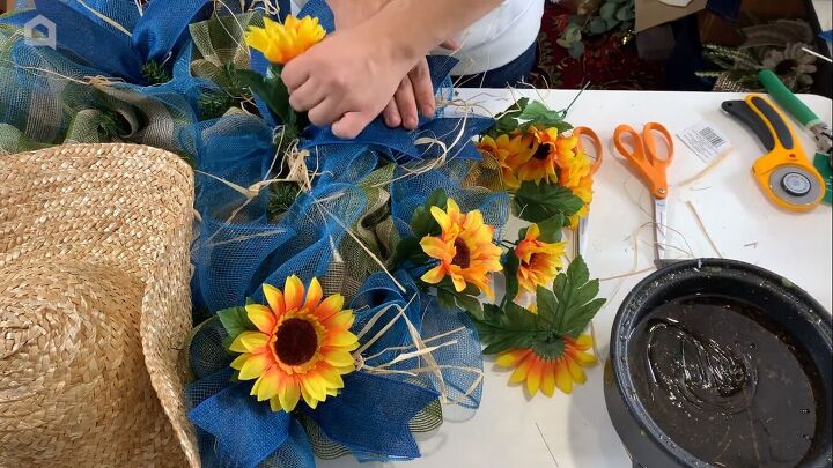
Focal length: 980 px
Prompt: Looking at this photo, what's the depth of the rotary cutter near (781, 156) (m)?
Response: 1.246 m

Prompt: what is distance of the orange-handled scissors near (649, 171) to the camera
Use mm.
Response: 1248 mm

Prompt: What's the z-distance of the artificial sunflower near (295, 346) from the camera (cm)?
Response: 97.7 cm

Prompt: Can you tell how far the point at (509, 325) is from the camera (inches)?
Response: 43.7 in

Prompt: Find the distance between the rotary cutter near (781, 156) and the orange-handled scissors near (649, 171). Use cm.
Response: 16.8 cm

